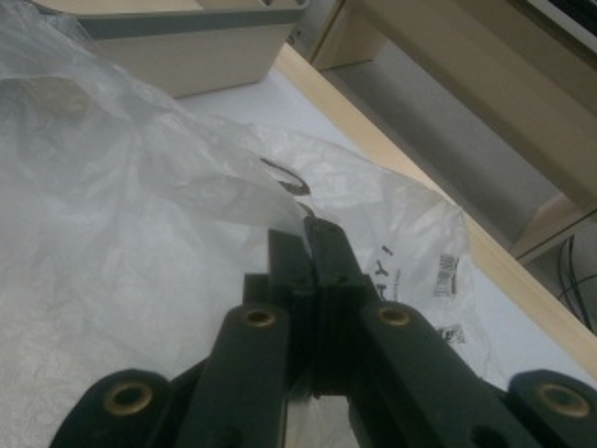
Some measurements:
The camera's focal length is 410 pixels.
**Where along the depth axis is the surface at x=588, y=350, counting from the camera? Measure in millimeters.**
Looks like 439 millimeters.

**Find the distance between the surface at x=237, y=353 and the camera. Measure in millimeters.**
About 60 millimeters from the camera.

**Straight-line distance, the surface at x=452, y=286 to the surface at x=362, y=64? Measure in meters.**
Close to 2.046 meters.

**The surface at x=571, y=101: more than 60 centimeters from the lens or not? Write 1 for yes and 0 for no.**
1

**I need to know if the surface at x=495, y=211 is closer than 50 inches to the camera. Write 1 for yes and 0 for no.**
0

